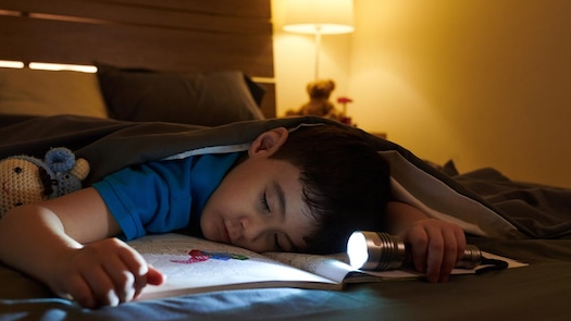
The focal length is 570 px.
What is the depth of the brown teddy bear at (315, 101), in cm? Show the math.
Endpoints: (284, 115), (338, 115)
Actual size: about 26.4 cm
Size in the image = 338 - 284 = 54 px
Depth = focal length * actual size / size in the image = 570 * 26.4 / 54 = 278.7 cm
